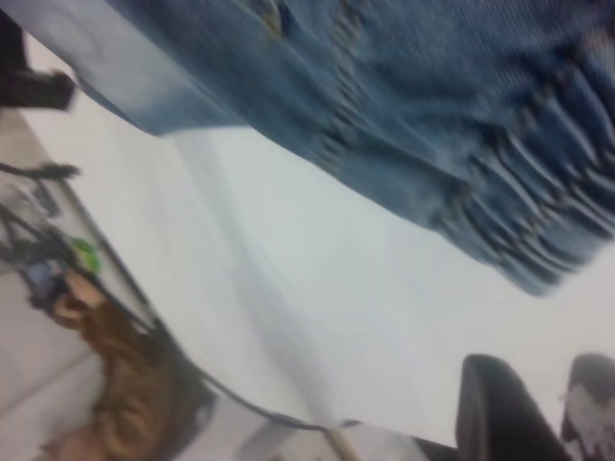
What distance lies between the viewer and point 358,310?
40.6 cm

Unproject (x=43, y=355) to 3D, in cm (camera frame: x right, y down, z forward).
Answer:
(-124.3, 59.1, 281.9)

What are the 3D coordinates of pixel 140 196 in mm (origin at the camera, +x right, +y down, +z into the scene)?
(-173, -35, 619)

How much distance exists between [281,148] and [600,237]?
0.195 meters

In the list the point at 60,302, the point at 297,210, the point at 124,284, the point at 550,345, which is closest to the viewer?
the point at 550,345

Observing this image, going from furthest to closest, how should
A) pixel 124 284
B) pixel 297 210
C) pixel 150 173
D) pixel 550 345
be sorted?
pixel 124 284 > pixel 150 173 > pixel 297 210 > pixel 550 345

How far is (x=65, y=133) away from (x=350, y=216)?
1.569 ft

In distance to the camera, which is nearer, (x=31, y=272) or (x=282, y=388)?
(x=282, y=388)

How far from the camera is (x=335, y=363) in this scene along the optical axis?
484 millimetres

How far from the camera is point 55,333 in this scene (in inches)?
111.84

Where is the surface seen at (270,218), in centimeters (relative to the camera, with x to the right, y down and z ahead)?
(-2.7, -0.9, 42.4)

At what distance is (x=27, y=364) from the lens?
2.788 meters

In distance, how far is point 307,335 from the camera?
1.629 ft

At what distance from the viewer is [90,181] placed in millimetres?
736

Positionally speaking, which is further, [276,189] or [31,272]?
[31,272]

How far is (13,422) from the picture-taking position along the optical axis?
9.030 feet

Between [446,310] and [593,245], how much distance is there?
0.377ft

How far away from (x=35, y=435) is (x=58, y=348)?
0.407 metres

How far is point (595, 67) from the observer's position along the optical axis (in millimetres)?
184

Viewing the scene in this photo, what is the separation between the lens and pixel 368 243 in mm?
349

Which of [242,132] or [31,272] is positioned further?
[31,272]

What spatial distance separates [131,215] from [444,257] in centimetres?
46.6

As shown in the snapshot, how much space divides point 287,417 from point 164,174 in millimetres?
318
